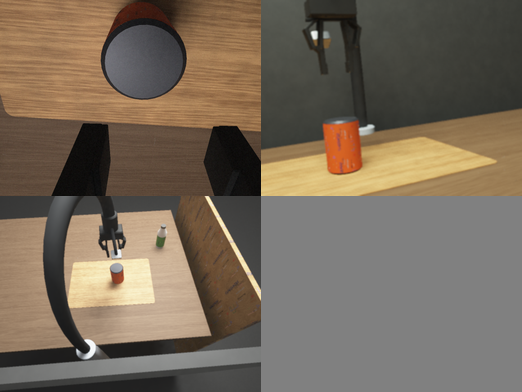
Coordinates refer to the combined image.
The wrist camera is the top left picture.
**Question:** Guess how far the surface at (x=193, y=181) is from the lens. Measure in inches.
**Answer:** 16.8

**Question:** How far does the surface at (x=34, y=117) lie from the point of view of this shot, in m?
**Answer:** 0.344

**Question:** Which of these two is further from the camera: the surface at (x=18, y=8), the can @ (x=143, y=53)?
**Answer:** surface at (x=18, y=8)

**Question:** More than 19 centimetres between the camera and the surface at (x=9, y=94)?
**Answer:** Yes

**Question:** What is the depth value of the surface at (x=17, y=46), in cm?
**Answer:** 28.4

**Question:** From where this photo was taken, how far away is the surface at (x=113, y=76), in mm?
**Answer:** 182

